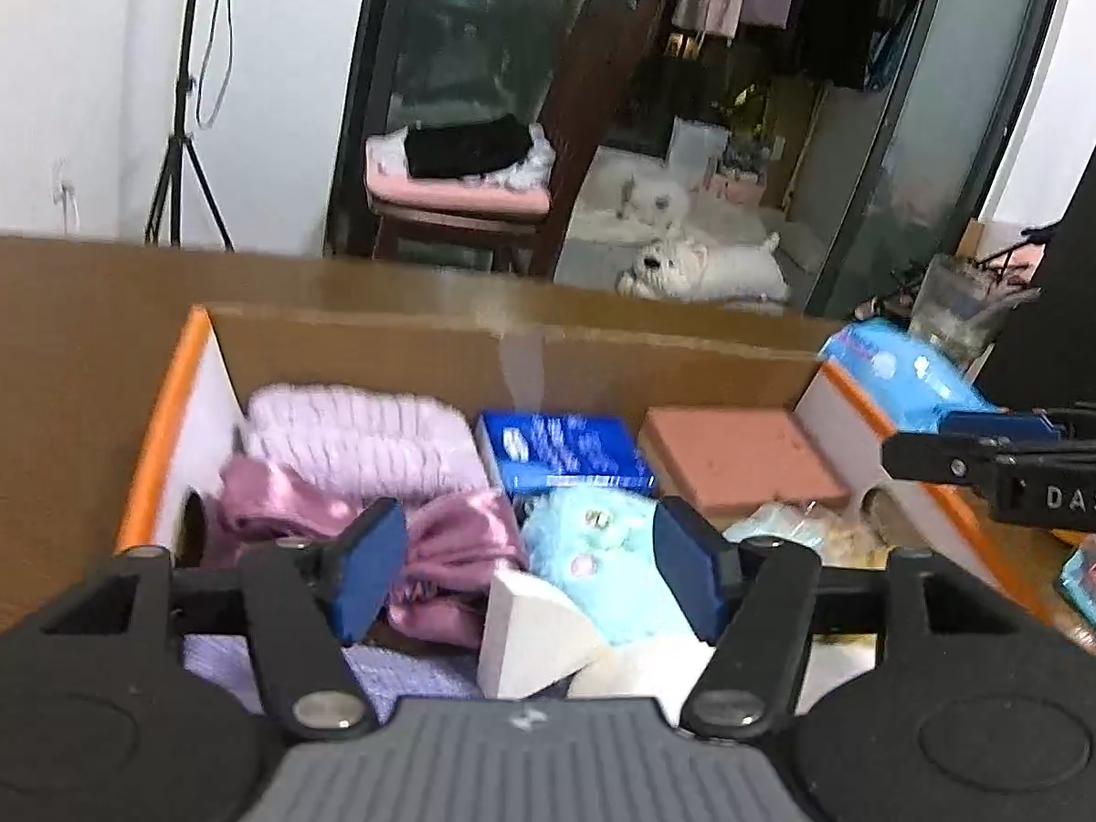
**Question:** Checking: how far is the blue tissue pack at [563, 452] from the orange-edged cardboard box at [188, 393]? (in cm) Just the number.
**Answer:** 16.6

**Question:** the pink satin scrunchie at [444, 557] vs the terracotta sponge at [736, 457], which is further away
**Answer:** terracotta sponge

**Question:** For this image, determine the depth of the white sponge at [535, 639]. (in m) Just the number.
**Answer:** 0.199

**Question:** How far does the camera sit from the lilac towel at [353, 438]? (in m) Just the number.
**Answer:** 0.264

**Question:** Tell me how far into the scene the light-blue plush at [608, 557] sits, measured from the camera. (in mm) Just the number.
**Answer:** 246

